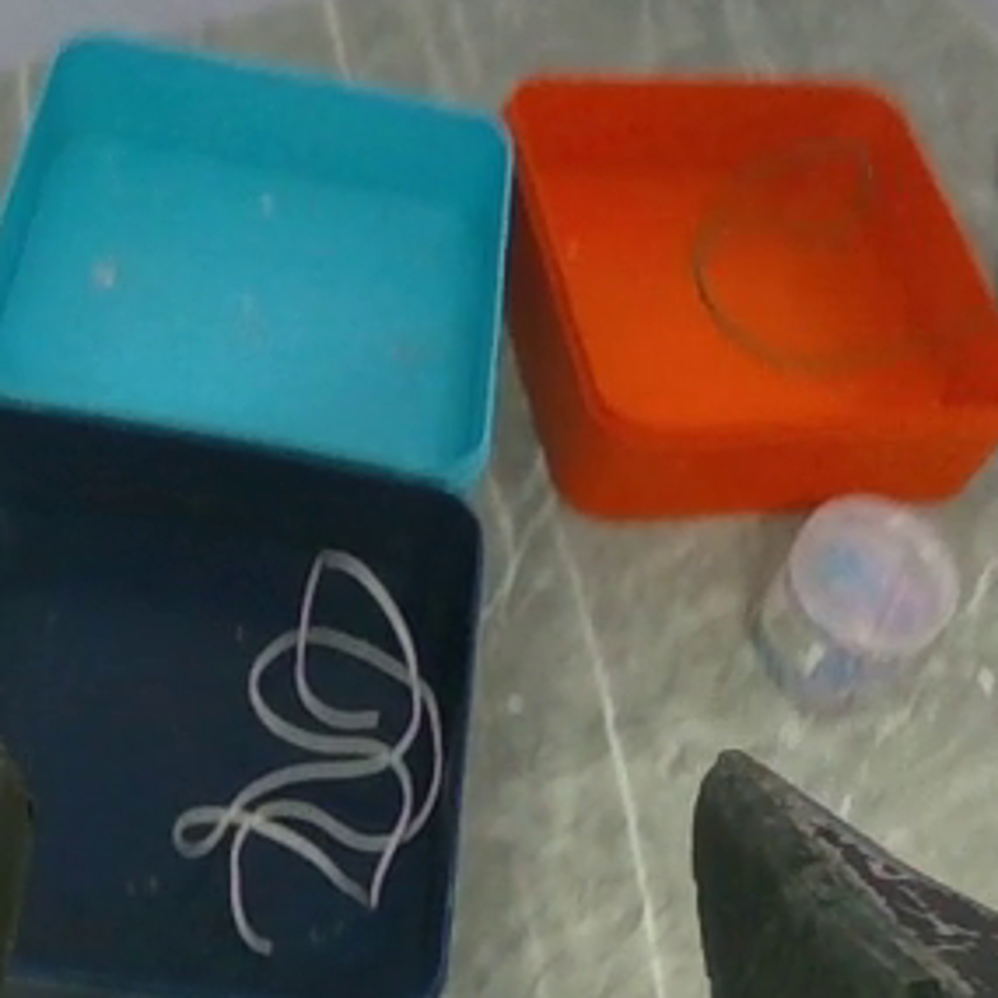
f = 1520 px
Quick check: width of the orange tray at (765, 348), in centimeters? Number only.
19.9
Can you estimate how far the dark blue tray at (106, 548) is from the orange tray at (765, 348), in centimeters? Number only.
29.3
